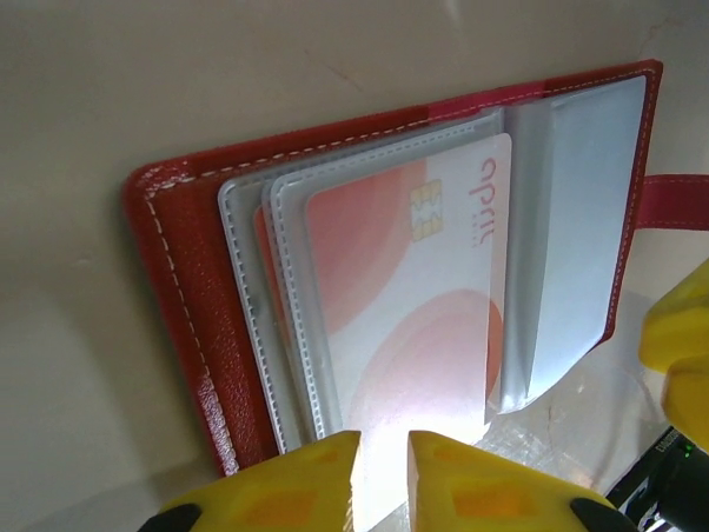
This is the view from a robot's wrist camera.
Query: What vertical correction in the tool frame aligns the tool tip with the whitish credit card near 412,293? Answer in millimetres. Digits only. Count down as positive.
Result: -27
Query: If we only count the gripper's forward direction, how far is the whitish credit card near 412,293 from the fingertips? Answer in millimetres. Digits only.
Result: 19
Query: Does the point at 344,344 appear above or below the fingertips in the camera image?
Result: above
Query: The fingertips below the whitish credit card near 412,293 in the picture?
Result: yes
